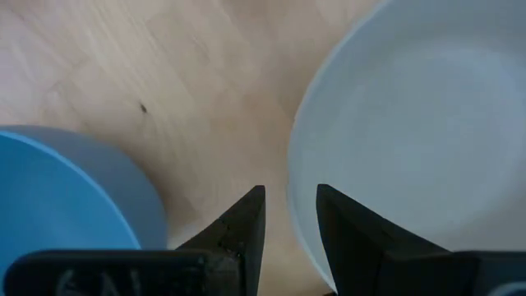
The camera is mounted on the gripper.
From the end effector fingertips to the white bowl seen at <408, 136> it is 10 centimeters.
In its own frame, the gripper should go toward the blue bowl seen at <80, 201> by 15 centimeters to the left and 5 centimeters down.
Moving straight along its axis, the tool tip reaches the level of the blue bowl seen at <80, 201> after 8 centimeters.
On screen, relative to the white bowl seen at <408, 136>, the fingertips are lower.
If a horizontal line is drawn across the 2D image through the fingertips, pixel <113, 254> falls below it.
